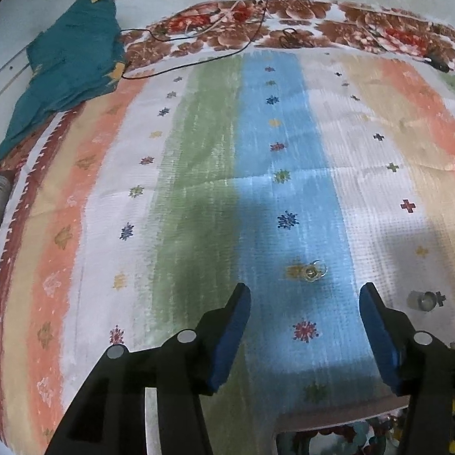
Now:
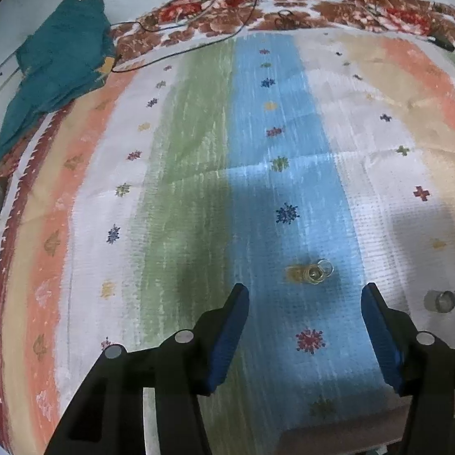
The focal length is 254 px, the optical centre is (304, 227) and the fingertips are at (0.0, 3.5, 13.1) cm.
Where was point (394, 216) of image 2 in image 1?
[382, 225]
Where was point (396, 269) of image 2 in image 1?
[382, 272]
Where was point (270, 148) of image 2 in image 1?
[273, 162]
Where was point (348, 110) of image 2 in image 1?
[345, 129]
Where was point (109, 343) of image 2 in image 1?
[119, 331]
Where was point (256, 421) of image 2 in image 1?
[255, 404]
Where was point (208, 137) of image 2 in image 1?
[217, 148]
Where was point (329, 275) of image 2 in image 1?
[324, 274]
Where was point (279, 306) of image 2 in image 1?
[279, 300]
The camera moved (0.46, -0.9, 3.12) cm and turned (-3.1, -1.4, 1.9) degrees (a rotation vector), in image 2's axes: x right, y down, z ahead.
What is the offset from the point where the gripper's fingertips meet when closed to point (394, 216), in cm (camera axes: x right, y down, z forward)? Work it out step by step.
In image 1: (382, 225)
Lens distortion: small
With the camera's turn undone = (382, 225) rotated by (3.1, 1.4, -1.9) degrees = (389, 208)
Disparity in y = 208 - 216 = -8 px, too small to triangulate
Depth: about 23.8 cm
Right of the camera: about 8.8 cm
Down from the camera: about -1.1 cm
From the fingertips = (right, down, depth) - fingertips = (8.8, -1.1, 23.8) - (0.0, 3.5, 13.1) = (8.8, -4.6, 10.7) cm
Would the fingertips close on that exact spot? no
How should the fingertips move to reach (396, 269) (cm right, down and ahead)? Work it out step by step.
In image 1: (382, 272)
Lens distortion: too large to triangulate
Depth: about 21.4 cm
Right of the camera: about 8.2 cm
Down from the camera: about 3.8 cm
From the fingertips = (right, down, depth) - fingertips = (8.2, 3.8, 21.4) - (0.0, 3.5, 13.1) = (8.2, 0.3, 8.3) cm
Would the fingertips close on that exact spot? no
